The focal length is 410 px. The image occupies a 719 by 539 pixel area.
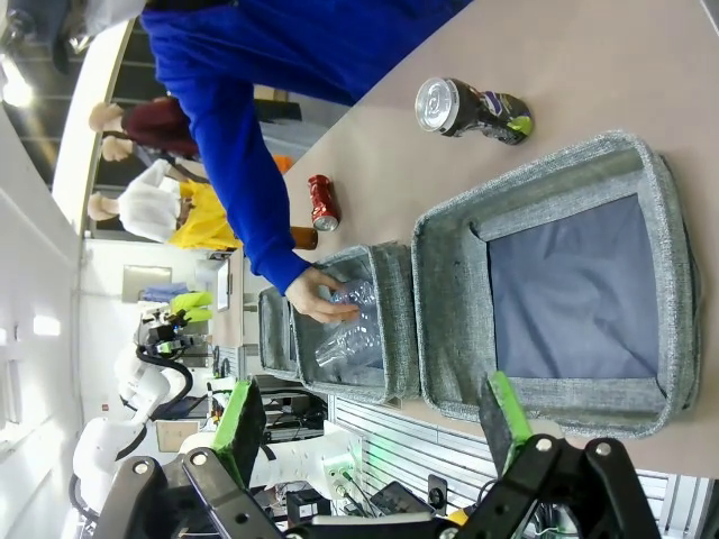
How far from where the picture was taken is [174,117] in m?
1.73

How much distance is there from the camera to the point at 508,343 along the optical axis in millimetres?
431

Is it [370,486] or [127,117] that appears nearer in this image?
[370,486]

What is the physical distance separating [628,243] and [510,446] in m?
0.29

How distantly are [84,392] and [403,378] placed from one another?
555.4 centimetres

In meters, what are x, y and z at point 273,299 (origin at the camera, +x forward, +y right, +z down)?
(1.082, -0.235, 0.057)

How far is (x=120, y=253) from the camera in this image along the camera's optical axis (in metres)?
5.14

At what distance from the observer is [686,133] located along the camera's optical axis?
25.0 centimetres

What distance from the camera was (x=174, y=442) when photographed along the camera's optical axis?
2769mm

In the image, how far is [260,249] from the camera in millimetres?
637

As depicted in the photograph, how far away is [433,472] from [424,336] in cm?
45.2

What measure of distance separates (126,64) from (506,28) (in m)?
5.40

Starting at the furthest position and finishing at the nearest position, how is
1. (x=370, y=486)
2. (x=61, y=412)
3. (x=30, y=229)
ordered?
1. (x=61, y=412)
2. (x=30, y=229)
3. (x=370, y=486)

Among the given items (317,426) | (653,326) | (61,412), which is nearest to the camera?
(653,326)

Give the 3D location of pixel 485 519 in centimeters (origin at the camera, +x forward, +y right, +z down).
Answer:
(7.6, 2.8, 5.3)

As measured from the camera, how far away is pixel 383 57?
0.68 meters

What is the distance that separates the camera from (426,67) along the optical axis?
58.3 cm

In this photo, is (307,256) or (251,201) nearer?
(251,201)

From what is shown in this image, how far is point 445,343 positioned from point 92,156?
5551 millimetres

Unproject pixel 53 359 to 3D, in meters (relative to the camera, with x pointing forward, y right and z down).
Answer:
(3.423, -3.293, 0.876)

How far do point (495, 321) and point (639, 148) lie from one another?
0.27 metres

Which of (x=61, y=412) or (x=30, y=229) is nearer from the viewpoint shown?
(x=30, y=229)

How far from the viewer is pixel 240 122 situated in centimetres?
64.4
